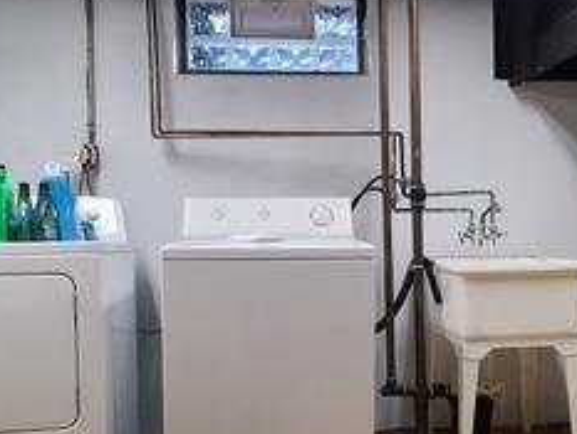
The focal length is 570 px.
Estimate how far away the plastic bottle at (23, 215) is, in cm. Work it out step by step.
Edge pixels: (23, 181), (23, 241)
Actual size ≈ 20.7 cm
Size in the image = 241 − 181 = 60 px
Distance from the camera = focal length × actual size / size in the image = 570 × 20.7 / 60 = 196.7 cm
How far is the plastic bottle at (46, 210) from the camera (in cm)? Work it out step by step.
Edge pixels: (44, 180), (44, 240)
Actual size ≈ 21.3 cm
Size in the image = 240 − 180 = 60 px
Distance from the camera = focal length × actual size / size in the image = 570 × 21.3 / 60 = 202.3 cm
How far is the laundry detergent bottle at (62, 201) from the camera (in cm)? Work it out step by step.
Edge pixels: (55, 162), (66, 241)
Actual size ≈ 28.0 cm
Size in the image = √((66 − 55)² + (241 − 162)²) = 80 px
Distance from the camera = focal length × actual size / size in the image = 570 × 28.0 / 80 = 199.5 cm
